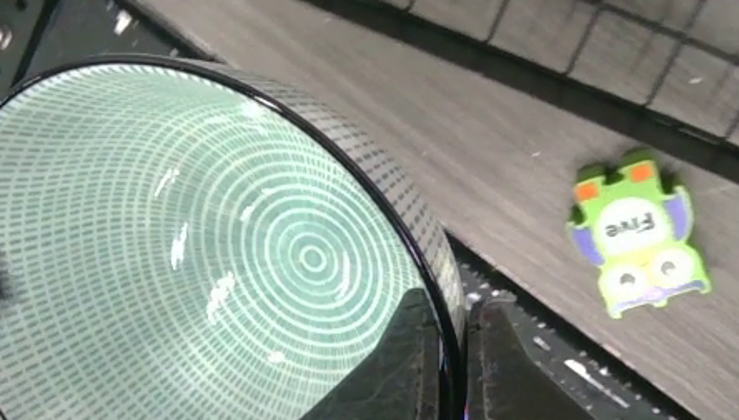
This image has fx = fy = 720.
(1) Given the spot at pixel (123,347) and the spot at pixel (245,7), return the one farther from the camera.
a) the spot at pixel (123,347)
b) the spot at pixel (245,7)
Solution: b
(2) So how far away from us is the pale mint bowl near (192,250) in this picture?
a) 0.181 metres
b) 0.302 metres
Solution: a
(3) Which one is deeper in the image, the spot at pixel (453,165) or the spot at pixel (728,74)?
a) the spot at pixel (728,74)
b) the spot at pixel (453,165)
Solution: b
(4) Which lies at the greater depth: the spot at pixel (94,90) or the spot at pixel (222,304)?
a) the spot at pixel (222,304)
b) the spot at pixel (94,90)
Solution: a
